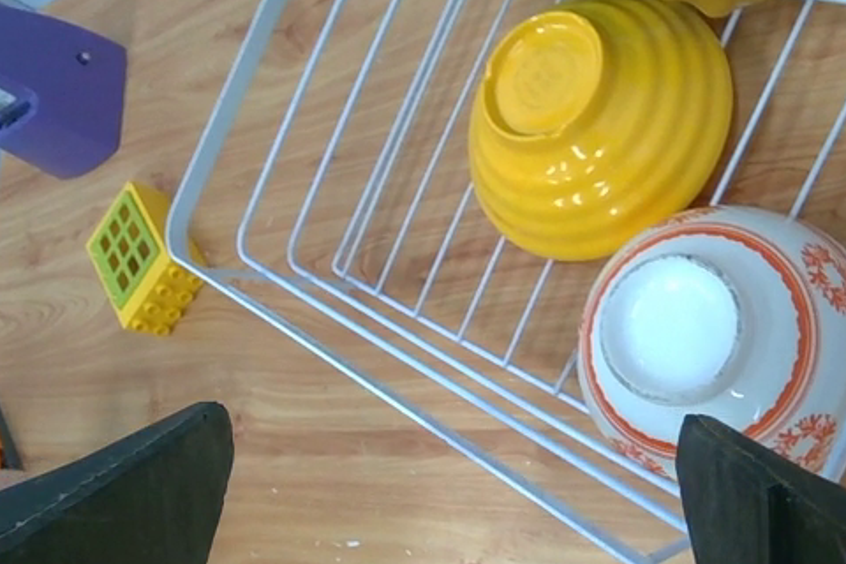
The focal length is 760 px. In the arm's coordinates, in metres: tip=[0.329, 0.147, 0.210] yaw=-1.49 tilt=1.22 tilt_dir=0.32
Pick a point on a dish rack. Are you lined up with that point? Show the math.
Dish rack: at (371, 267)
Spot straight below the gripper: (732, 485)
Offset right in the picture ≈ -0.194 m
Offset up in the picture ≈ 0.133 m
Picture right, in the arm's axes = (cos(yaw), sin(yaw)) = (cos(-1.49), sin(-1.49)) = (0.081, -0.997)
Picture up, in the arm's axes = (-sin(yaw), cos(yaw)) = (0.997, 0.081)
Move = offset right × picture right + offset up × picture up = -0.194 × (0.081, -0.997) + 0.133 × (0.997, 0.081) = (0.117, 0.204) m
Goal = tip + move = (0.329, 0.147) + (0.117, 0.204) = (0.446, 0.351) m
Distance to move = √(0.117² + 0.204²) = 0.235 m
Lined up (within 0.02 m)? 0.235 ≥ 0.02, so no
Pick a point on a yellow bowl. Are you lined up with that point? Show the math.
Yellow bowl: at (600, 124)
Spot straight below the gripper: (732, 485)
Offset right in the picture ≈ -0.018 m
Offset up in the picture ≈ 0.134 m
Picture right, in the arm's axes = (cos(yaw), sin(yaw)) = (cos(-1.49), sin(-1.49)) = (0.081, -0.997)
Picture up, in the arm's axes = (-sin(yaw), cos(yaw)) = (0.997, 0.081)
Move = offset right × picture right + offset up × picture up = -0.018 × (0.081, -0.997) + 0.134 × (0.997, 0.081) = (0.132, 0.029) m
Goal = tip + move = (0.329, 0.147) + (0.132, 0.029) = (0.461, 0.176) m
Distance to move = √(0.132² + 0.029²) = 0.135 m
Lined up (within 0.02 m)? 0.135 ≥ 0.02, so no
